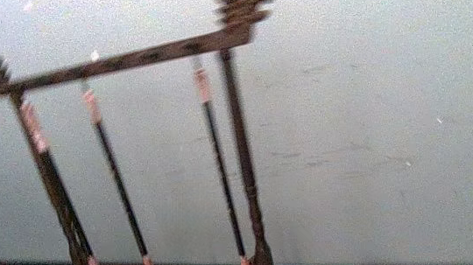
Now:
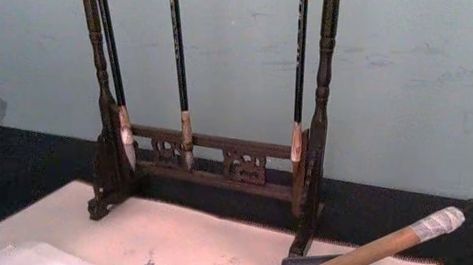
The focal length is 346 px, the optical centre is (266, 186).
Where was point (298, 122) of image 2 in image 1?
[242, 255]
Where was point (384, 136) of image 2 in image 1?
[338, 222]
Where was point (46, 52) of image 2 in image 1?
[22, 193]
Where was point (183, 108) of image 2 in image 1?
[143, 253]
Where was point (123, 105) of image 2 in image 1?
[90, 254]
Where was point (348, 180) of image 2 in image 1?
[316, 264]
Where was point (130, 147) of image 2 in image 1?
out of view
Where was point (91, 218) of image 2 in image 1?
out of view
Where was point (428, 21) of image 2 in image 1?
[347, 125]
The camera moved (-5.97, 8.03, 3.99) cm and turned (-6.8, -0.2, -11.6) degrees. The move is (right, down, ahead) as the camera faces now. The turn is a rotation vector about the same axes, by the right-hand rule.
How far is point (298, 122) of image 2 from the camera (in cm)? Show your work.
Match in image 1: (242, 255)
Lens distortion: small
Corrected for the turn = (242, 255) rotated by (6.8, 0.2, 11.6) degrees = (234, 207)
Shift in y = 207 - 122 = 85 px
Pixels from centre = 207 - 186 = 21 px
Depth = (focal length * move down - pixels from centre * move ahead) / shift = (346 * 8.03 - 21 * 3.99) / 85 = (2778.38 - 83.79) / 85 = 2694.59 / 85 = 31.7 cm
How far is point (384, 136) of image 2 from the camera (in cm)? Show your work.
Match in image 1: (338, 222)
Lens distortion: small
Corrected for the turn = (338, 222) rotated by (6.8, 0.2, 11.6) degrees = (334, 195)
Shift in y = 195 - 136 = 59 px
Pixels from centre = 195 - 186 = 9 px
Depth = (focal length * move down - pixels from centre * move ahead) / shift = (346 * 8.03 - 9 * 3.99) / 59 = (2778.38 - 35.91) / 59 = 2742.47 / 59 = 46.5 cm
